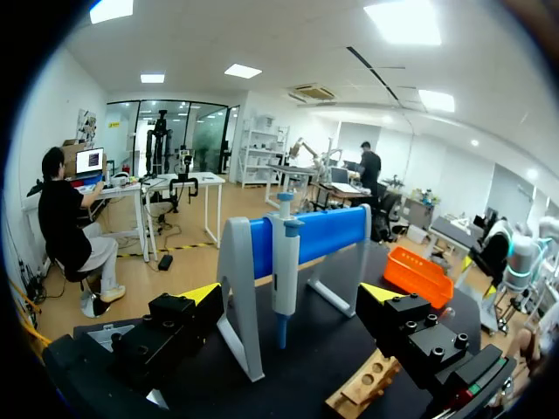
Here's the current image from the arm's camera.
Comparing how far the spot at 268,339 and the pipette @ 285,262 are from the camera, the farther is the spot at 268,339.
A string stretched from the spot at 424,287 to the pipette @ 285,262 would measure 0.55 m.
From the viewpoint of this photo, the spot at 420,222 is 3.10 m away.
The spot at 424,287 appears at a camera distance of 0.46 m.
